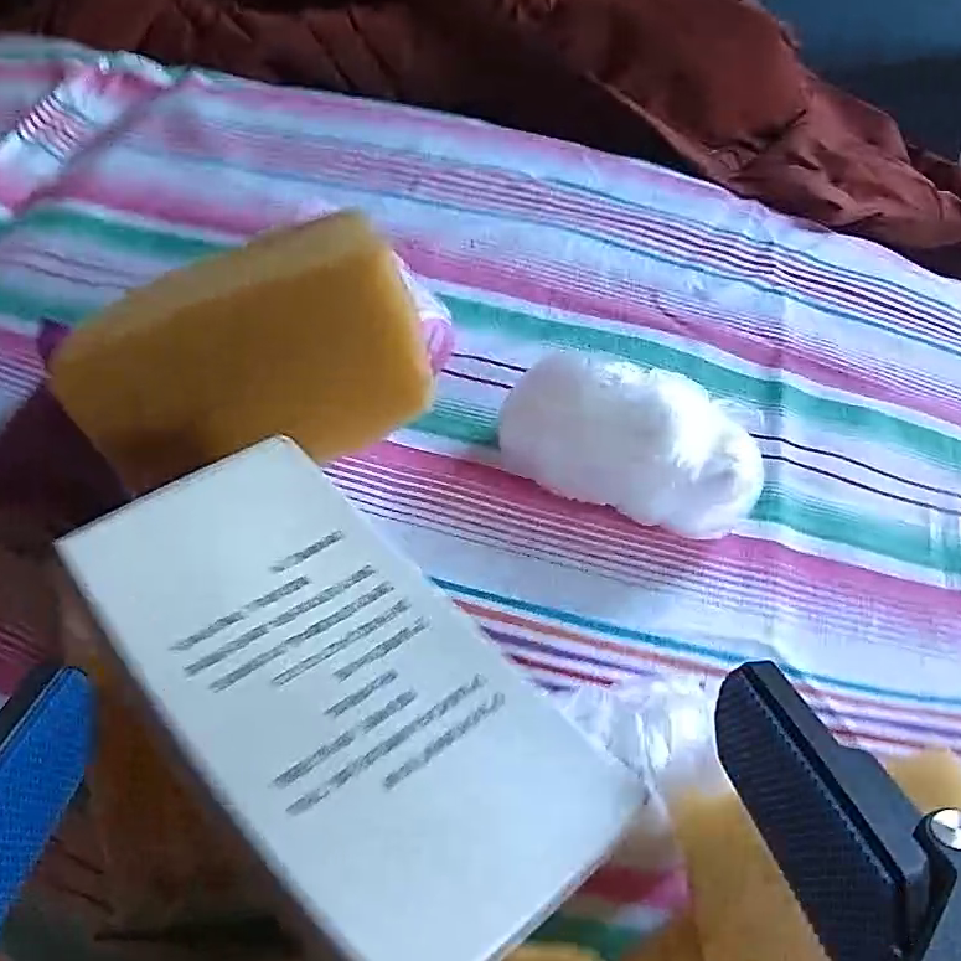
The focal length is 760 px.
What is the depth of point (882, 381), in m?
0.245
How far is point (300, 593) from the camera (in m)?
0.121
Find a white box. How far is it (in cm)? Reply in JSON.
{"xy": [349, 717], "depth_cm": 10.7}
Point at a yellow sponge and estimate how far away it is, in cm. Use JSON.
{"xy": [249, 345], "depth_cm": 15.4}
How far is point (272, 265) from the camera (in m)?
0.152
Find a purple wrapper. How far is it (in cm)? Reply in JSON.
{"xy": [39, 456], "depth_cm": 19.6}
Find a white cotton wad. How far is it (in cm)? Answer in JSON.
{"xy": [634, 444], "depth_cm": 19.3}
